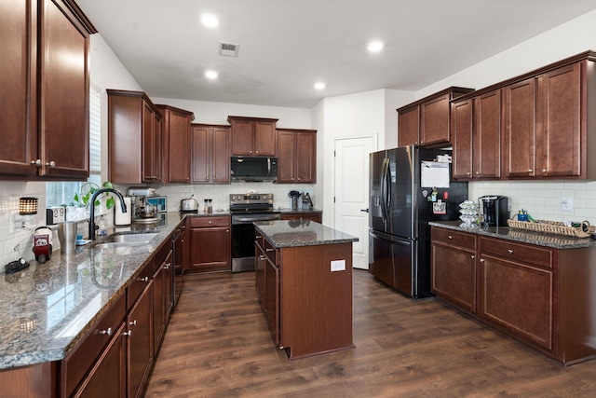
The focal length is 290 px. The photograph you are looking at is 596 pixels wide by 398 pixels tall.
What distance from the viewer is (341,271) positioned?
2307 mm

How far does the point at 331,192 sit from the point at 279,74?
2.00 metres

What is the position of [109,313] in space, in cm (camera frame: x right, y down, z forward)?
(-79, 48, 120)

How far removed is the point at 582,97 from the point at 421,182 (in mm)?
1473

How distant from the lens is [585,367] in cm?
211

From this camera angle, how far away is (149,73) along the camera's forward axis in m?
3.70

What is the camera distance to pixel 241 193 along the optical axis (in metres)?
5.14

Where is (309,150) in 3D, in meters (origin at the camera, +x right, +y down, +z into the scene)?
(0.21, -0.88, 5.17)

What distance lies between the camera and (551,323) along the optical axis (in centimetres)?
214

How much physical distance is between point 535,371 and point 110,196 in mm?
3944

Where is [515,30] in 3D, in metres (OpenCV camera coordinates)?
(2.09, -1.62, 2.74)

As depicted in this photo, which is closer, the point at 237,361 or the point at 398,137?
the point at 237,361

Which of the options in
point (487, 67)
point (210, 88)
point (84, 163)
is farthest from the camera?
point (210, 88)

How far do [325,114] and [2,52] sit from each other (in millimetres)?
4134

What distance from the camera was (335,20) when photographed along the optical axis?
2.57 meters

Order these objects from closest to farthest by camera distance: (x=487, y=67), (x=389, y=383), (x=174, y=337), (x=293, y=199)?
(x=389, y=383) → (x=174, y=337) → (x=487, y=67) → (x=293, y=199)

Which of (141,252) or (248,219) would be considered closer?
(141,252)

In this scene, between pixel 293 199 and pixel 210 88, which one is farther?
pixel 293 199

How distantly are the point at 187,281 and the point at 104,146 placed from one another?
211cm

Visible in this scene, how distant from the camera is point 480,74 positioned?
3424 mm

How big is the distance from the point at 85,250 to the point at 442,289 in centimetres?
338

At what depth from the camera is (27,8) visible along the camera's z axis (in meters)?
1.19

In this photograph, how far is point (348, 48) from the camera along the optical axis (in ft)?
10.1
